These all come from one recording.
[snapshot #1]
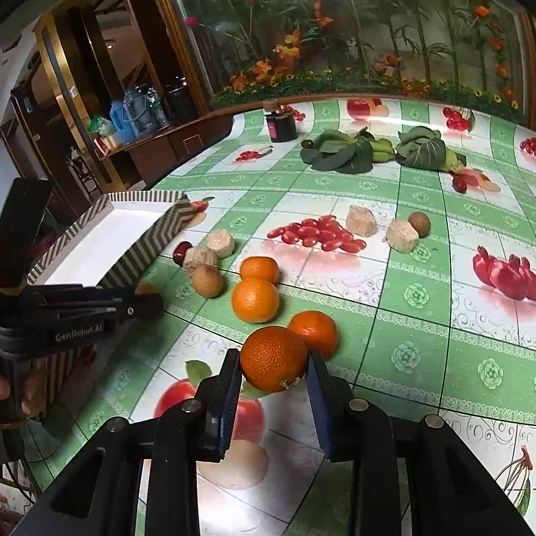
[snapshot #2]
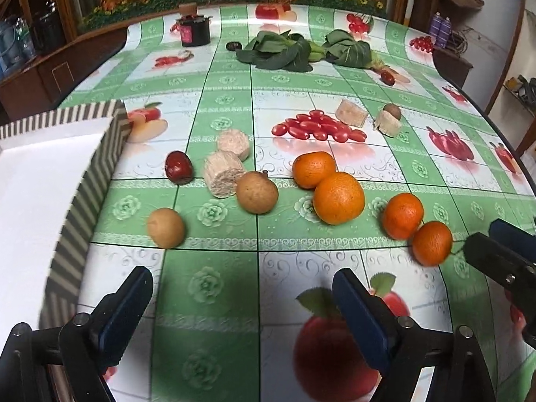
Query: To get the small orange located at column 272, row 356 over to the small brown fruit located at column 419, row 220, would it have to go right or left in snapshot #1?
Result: right
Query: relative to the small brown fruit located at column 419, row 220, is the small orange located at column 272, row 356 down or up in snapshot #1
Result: down
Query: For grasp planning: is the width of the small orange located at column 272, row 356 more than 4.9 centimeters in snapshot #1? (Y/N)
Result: N.
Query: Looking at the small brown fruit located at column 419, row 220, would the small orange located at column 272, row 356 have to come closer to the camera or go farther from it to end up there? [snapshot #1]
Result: farther
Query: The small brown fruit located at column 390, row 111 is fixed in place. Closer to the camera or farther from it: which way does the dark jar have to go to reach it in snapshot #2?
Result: closer
